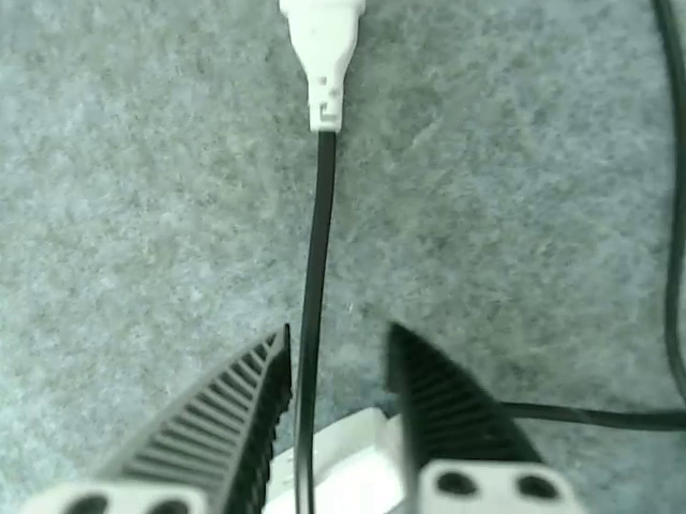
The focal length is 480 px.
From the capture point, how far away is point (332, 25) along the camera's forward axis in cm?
13.8

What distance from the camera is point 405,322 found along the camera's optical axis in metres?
0.156

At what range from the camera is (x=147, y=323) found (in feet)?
0.549

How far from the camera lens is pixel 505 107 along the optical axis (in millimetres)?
146

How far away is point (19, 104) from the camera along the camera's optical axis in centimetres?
16.5

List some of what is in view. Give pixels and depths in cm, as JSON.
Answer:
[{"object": "plug", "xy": [323, 55], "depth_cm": 14.1}, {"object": "white block", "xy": [343, 462], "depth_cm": 13.5}]

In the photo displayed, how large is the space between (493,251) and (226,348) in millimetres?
94

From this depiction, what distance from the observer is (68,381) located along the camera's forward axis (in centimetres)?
17.3

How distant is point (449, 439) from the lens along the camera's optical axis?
0.281 ft

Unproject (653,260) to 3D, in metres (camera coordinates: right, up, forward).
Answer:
(0.093, -0.001, 0.145)

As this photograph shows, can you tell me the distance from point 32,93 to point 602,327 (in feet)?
0.657

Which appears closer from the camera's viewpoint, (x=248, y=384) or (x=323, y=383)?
(x=248, y=384)

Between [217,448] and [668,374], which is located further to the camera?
[668,374]

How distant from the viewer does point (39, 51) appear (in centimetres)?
16.2

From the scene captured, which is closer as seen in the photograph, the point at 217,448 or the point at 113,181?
the point at 217,448

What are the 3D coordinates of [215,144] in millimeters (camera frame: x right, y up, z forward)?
(-41, 37, 158)

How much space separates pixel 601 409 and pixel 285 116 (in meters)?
0.135

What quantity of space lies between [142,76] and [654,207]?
0.164 metres
